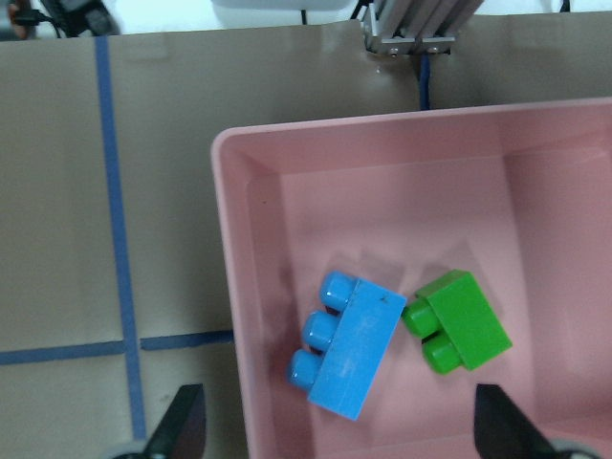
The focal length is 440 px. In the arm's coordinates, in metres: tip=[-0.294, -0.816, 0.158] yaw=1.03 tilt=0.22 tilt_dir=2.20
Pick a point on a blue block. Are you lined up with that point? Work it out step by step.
Blue block: at (351, 338)
Where the gripper would land: (309, 333)
Gap right in the image ≈ 0.029 m
Gap up in the image ≈ -0.004 m
Image right, in the arm's axes = (cos(yaw), sin(yaw)) = (cos(1.03), sin(1.03)) = (0.515, 0.857)
Image up, in the arm's axes = (-sin(yaw), cos(yaw)) = (-0.857, 0.515)
Move = gap right × image right + gap up × image up = 0.029 × (0.515, 0.857) + (-0.004) × (-0.857, 0.515) = (0.018, 0.023) m
New position = tip + move = (-0.294, -0.816) + (0.018, 0.023) = (-0.276, -0.793) m
Distance to move = √(0.018² + 0.023²) = 0.029 m
Lined up (within 0.02 m)? 0.029 ≥ 0.02, so no
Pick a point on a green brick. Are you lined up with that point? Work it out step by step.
Green brick: at (451, 316)
Where the gripper would land: (309, 333)
Gap right in the image ≈ 0.100 m
Gap up in the image ≈ 0.010 m
Image right, in the arm's axes = (cos(yaw), sin(yaw)) = (cos(1.03), sin(1.03)) = (0.515, 0.857)
Image up, in the arm's axes = (-sin(yaw), cos(yaw)) = (-0.857, 0.515)
Move = gap right × image right + gap up × image up = 0.100 × (0.515, 0.857) + 0.010 × (-0.857, 0.515) = (0.043, 0.091) m
New position = tip + move = (-0.294, -0.816) + (0.043, 0.091) = (-0.251, -0.725) m
Distance to move = √(0.043² + 0.091²) = 0.101 m
Lined up (within 0.02 m)? 0.101 ≥ 0.02, so no
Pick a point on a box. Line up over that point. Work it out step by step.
Box: at (495, 193)
Where the gripper would land: (309, 333)
Gap right in the image ≈ 0.154 m
Gap up in the image ≈ 0.103 m
Image right, in the arm's axes = (cos(yaw), sin(yaw)) = (cos(1.03), sin(1.03)) = (0.515, 0.857)
Image up, in the arm's axes = (-sin(yaw), cos(yaw)) = (-0.857, 0.515)
Move = gap right × image right + gap up × image up = 0.154 × (0.515, 0.857) + 0.103 × (-0.857, 0.515) = (-0.009, 0.185) m
New position = tip + move = (-0.294, -0.816) + (-0.009, 0.185) = (-0.303, -0.631) m
Distance to move = √((-0.009)² + 0.185²) = 0.185 m
Lined up to begin with (within 0.02 m)? 0.185 ≥ 0.02, so no
